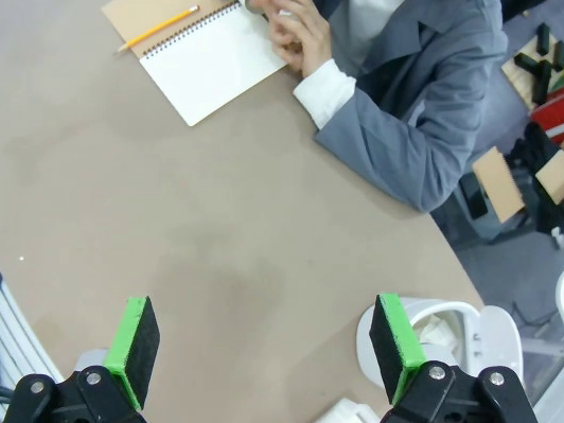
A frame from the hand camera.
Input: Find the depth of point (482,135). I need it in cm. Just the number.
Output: 171.9
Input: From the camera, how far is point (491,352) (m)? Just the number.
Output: 0.395
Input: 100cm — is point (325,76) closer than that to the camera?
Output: Yes
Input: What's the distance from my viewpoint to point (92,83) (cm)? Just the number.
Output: 51.8
